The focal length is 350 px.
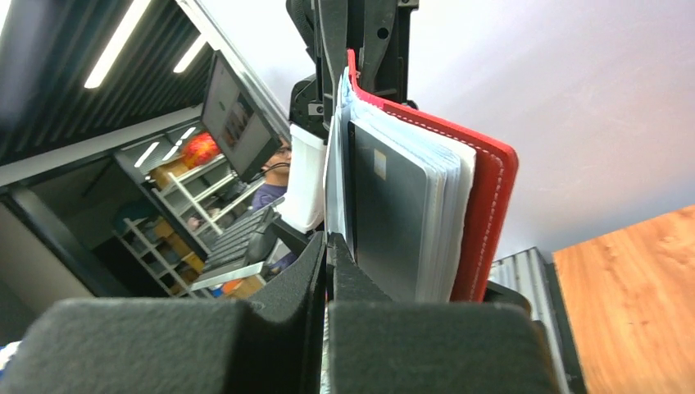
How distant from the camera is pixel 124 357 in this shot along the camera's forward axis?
3.1 cm

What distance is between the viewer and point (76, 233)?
3865mm

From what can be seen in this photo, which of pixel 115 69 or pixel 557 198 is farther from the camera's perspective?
pixel 115 69

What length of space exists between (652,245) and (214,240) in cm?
446.4

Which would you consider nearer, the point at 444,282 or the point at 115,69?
the point at 444,282

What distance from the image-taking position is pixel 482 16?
0.59 m

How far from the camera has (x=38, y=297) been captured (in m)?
3.49

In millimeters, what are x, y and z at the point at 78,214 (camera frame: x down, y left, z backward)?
(225, 3044, -3995)

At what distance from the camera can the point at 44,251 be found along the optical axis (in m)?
3.41

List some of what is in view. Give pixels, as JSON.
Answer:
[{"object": "dark grey card", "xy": [389, 213]}]

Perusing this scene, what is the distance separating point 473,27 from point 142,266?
4.62 meters

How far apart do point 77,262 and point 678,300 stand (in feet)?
14.19

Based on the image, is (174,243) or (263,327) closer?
(263,327)

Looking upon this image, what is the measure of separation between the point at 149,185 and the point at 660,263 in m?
4.70

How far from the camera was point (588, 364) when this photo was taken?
1.510 feet

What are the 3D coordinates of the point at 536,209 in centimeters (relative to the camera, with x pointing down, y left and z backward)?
(2.9, -38.0, -69.4)

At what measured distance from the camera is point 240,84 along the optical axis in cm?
63.5

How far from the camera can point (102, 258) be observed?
3940 mm
